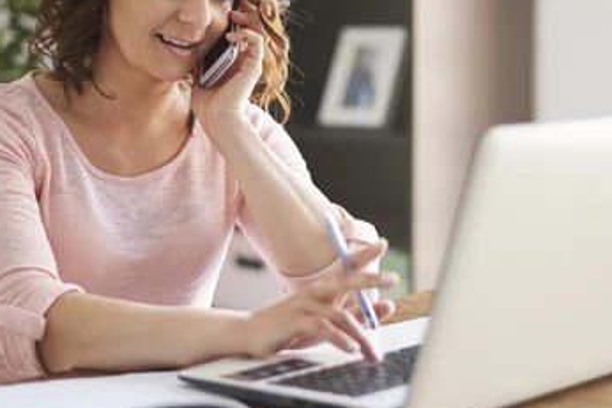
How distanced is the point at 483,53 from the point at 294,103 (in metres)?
0.62

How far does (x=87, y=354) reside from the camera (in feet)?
4.46

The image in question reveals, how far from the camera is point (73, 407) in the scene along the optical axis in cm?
115

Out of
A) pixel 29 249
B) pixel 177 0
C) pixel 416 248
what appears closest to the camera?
pixel 29 249

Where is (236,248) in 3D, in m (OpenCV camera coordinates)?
(-0.18, 0.11, 3.40)

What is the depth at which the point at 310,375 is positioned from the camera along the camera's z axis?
123cm

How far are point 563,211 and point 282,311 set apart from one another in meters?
0.32

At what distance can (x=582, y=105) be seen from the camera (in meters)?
3.05

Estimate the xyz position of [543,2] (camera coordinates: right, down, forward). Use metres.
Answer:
(0.55, -0.47, 3.10)

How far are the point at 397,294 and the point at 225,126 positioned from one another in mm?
1436

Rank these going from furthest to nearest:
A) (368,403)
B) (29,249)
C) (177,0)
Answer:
(177,0) > (29,249) > (368,403)

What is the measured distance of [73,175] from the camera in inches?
70.1

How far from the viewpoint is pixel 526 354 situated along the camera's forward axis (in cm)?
116

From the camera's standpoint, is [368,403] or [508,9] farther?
[508,9]

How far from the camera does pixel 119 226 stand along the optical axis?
1.81m

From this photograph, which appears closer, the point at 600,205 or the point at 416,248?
the point at 600,205

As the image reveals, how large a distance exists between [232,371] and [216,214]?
2.13 feet

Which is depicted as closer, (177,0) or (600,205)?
(600,205)

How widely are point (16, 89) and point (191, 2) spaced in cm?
26

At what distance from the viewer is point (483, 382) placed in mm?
1131

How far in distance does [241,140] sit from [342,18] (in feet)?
5.71

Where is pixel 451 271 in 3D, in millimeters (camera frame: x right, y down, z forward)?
(113, 52, 1032)

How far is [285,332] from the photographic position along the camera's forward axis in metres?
1.30
